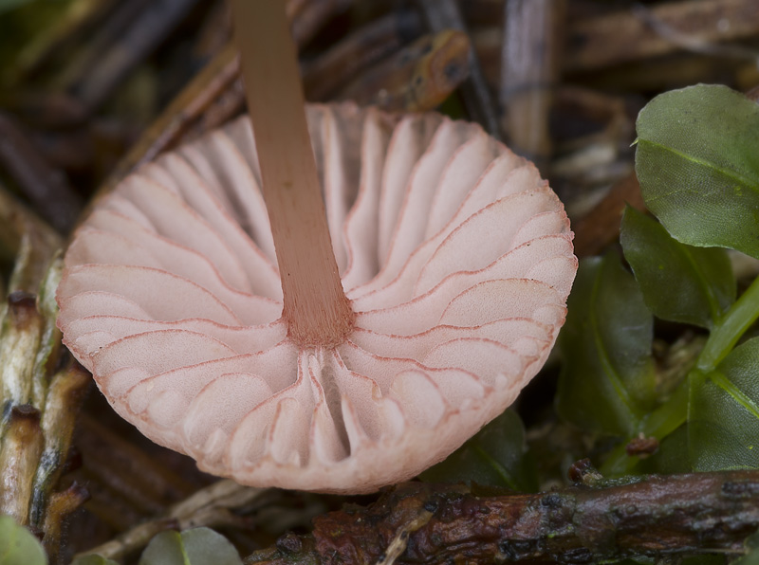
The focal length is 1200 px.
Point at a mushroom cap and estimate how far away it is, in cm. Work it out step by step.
Location: (403, 282)
Edges: (65, 336), (574, 264)
Size in pixels = √((574 - 65)² + (336 - 264)²) = 514 px
Physical size ≈ 1.4 cm
Depth = focal length × physical size / size in pixels = 1200 × 1.4 / 514 = 3.3 cm
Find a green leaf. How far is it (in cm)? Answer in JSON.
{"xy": [605, 351], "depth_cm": 3.5}
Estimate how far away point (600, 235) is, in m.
0.037
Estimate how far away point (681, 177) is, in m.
0.032
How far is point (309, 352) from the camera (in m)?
0.032
